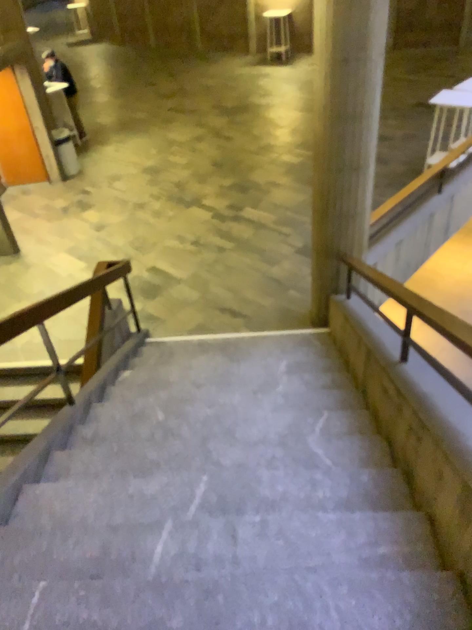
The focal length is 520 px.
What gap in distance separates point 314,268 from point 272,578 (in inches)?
131

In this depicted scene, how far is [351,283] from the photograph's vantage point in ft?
14.8

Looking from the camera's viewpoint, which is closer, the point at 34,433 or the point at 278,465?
the point at 278,465

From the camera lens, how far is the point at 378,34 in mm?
3705

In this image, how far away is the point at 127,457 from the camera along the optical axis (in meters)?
2.93

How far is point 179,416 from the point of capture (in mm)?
3453

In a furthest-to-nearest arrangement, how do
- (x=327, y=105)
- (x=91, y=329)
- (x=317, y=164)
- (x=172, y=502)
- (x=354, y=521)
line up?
(x=317, y=164), (x=327, y=105), (x=91, y=329), (x=172, y=502), (x=354, y=521)

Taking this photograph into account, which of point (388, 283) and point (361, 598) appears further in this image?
point (388, 283)

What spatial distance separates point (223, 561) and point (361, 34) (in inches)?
138

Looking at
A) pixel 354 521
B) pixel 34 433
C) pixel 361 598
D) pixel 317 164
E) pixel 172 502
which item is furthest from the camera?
pixel 317 164

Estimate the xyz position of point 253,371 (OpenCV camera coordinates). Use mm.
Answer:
(149, 516, 4223)

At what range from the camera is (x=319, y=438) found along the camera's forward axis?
9.77ft

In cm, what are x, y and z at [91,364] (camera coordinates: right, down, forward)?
(-107, 41, 384)

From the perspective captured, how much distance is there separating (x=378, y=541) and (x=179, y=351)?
10.1 ft

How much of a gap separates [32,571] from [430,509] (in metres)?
1.61

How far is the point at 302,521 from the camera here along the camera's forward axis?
7.37 feet

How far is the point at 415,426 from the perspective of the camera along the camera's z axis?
7.38 feet

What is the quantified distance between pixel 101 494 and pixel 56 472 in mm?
394

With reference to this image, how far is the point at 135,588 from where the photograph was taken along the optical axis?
191cm

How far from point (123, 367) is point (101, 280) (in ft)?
3.17

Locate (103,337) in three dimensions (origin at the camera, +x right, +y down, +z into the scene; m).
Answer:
(-1.22, 0.27, 4.79)

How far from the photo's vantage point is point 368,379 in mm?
3256

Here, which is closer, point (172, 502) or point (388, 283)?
point (172, 502)
